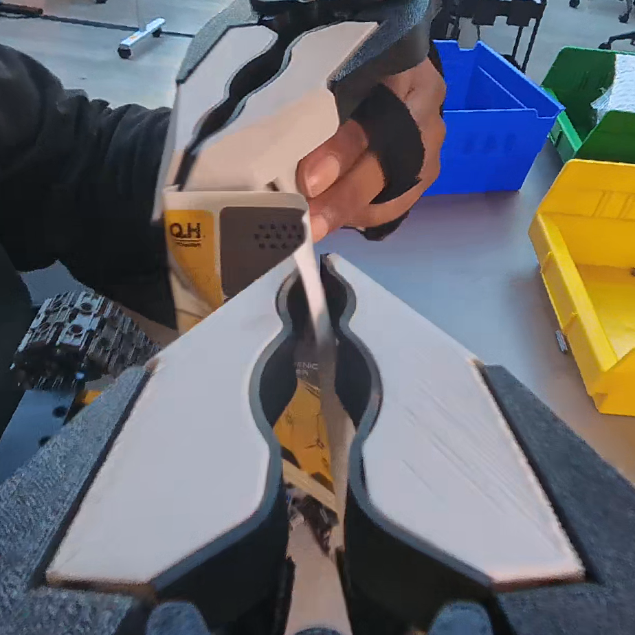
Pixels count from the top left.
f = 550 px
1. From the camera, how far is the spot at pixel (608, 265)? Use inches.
21.1 in
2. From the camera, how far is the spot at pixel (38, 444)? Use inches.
9.3 in
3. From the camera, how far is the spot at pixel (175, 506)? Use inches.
2.8 in
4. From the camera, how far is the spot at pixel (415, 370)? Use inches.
3.7 in
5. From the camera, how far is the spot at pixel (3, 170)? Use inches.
15.1 in
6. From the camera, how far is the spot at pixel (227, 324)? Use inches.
4.2 in
